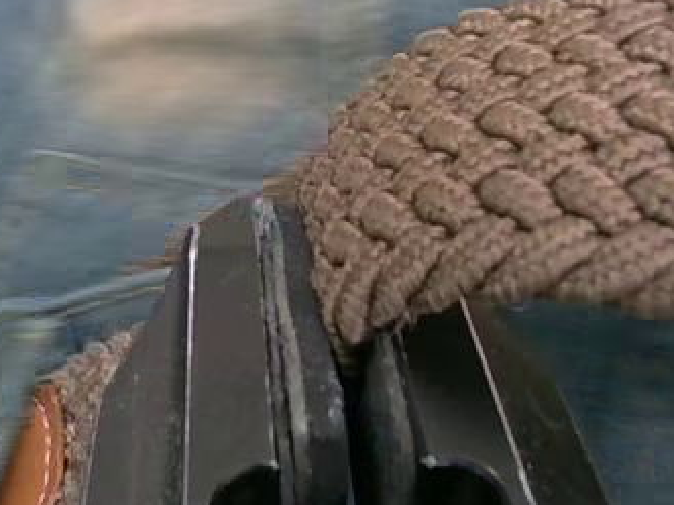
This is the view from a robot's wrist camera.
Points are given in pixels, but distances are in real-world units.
Query: what is distance between pixel <328, 367> and pixel <556, 137>
Tell me briefly.
Result: The distance from pixel <328, 367> to pixel <556, 137> is 2.6 centimetres.
Query: If I'm looking through this camera, how far away is the belt at <587, 190>? Tell me briefly.
Result: The depth of the belt at <587, 190> is 6.2 centimetres.
Query: Estimate the distance that separates pixel <298, 414> and the belt at <587, 190>. Use a full sentence.
Result: The belt at <587, 190> lies at a distance from pixel <298, 414> of about 2.8 centimetres.
